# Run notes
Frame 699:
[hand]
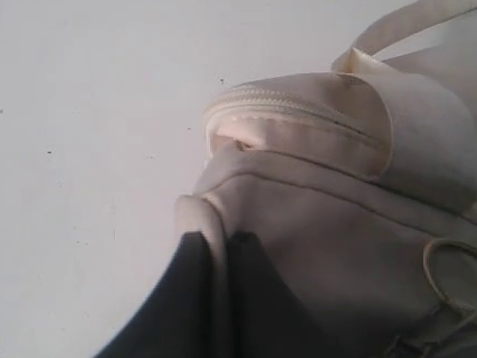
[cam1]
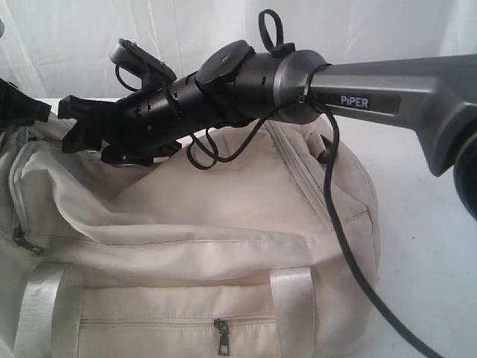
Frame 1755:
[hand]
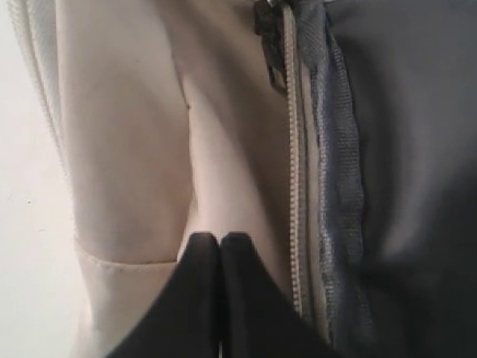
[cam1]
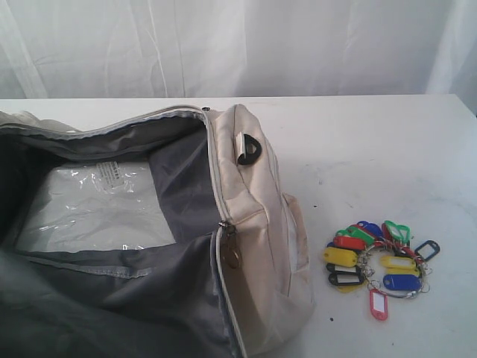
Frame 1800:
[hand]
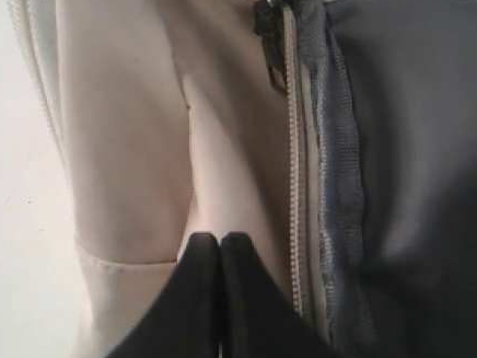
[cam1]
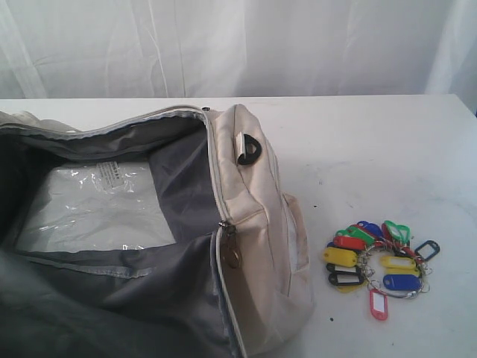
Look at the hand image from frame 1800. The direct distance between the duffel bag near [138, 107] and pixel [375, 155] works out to 6 cm.
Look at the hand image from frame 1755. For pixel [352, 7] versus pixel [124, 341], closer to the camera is pixel [124, 341].
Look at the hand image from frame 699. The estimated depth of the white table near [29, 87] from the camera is 35 cm.
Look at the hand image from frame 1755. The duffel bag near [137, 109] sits 13 cm from the camera.
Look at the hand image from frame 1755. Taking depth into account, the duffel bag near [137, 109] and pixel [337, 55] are 6 cm apart.
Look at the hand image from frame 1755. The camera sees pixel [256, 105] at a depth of 17 cm.
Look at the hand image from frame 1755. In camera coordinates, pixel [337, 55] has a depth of 14 cm.
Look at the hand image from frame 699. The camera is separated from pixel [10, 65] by 36 cm.
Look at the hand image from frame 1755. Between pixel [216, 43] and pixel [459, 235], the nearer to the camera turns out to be pixel [459, 235].
